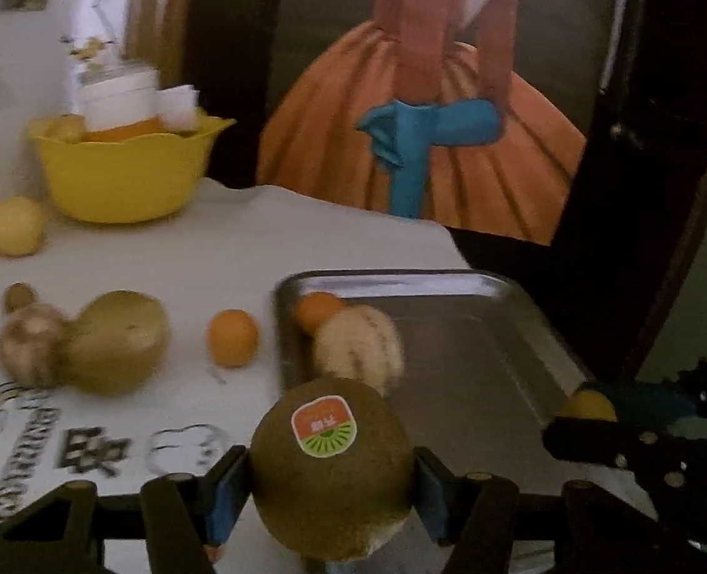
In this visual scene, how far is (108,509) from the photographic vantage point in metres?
0.083

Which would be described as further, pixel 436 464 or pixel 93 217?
pixel 93 217

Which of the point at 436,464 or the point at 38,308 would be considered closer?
the point at 436,464

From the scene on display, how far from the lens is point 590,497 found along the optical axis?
0.085 m

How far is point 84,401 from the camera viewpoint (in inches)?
8.68

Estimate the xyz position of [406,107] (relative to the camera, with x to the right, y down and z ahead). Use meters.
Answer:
(0.093, -0.312, 0.758)

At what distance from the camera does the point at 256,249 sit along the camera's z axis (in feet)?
1.390

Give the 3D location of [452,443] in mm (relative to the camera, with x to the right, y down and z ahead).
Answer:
(56, 86, 244)

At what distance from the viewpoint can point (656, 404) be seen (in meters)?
0.164

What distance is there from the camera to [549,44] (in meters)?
0.712

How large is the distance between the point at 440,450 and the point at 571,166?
785 millimetres

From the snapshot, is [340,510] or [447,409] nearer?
[340,510]

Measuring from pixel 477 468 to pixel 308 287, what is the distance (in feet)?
0.625

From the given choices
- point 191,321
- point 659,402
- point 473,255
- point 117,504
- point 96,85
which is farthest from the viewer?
point 473,255

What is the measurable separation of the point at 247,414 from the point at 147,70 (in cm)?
34.7

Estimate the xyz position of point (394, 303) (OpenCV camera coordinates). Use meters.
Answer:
(0.032, 0.013, 0.366)

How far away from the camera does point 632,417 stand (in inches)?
6.65

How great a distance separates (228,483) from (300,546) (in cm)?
3.4

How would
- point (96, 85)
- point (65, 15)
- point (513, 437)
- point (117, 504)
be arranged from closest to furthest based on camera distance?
1. point (117, 504)
2. point (513, 437)
3. point (96, 85)
4. point (65, 15)

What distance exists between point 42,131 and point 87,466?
0.378 metres

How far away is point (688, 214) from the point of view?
2.169ft

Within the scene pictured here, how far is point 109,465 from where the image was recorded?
0.618 feet

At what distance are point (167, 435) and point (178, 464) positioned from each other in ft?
0.068
